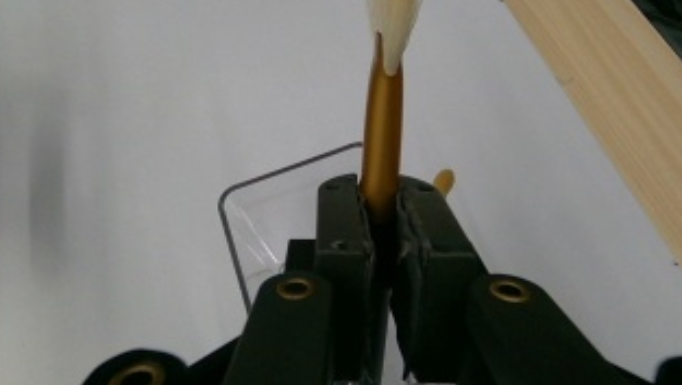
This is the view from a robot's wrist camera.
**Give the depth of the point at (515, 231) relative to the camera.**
27.2 centimetres.

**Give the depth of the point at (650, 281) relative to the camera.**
26.1 centimetres.

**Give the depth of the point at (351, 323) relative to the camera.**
7.8 centimetres.

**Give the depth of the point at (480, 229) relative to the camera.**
27.3 centimetres.

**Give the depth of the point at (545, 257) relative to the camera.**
26.6 centimetres.

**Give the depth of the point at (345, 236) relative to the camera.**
8.3 centimetres.

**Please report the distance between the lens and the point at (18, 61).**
33.3 centimetres.

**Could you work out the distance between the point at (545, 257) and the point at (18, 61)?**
37.9 centimetres.

